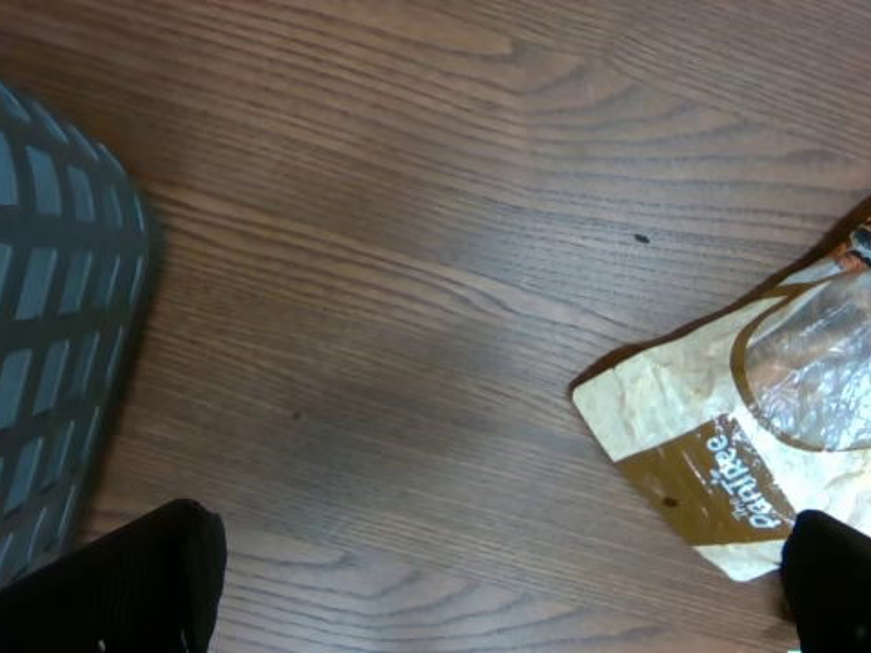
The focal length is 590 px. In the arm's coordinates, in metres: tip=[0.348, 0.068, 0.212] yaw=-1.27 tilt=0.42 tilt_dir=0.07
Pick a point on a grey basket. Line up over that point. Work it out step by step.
Grey basket: at (35, 227)
Going straight down, the gripper lands at: (456, 369)
Gap right in the image ≈ -0.134 m
Gap up in the image ≈ 0.059 m
Image right, in the arm's axes = (cos(yaw), sin(yaw)) = (cos(-1.27), sin(-1.27)) = (0.296, -0.955)
Image up, in the arm's axes = (-sin(yaw), cos(yaw)) = (0.955, 0.296)
Move = gap right × image right + gap up × image up = -0.134 × (0.296, -0.955) + 0.059 × (0.955, 0.296) = (0.017, 0.145) m
New position = tip + move = (0.348, 0.068) + (0.017, 0.145) = (0.365, 0.213) m
Distance to move = √(0.017² + 0.145²) = 0.146 m
Lined up to begin with (within 0.02 m)? 0.146 ≥ 0.02, so no
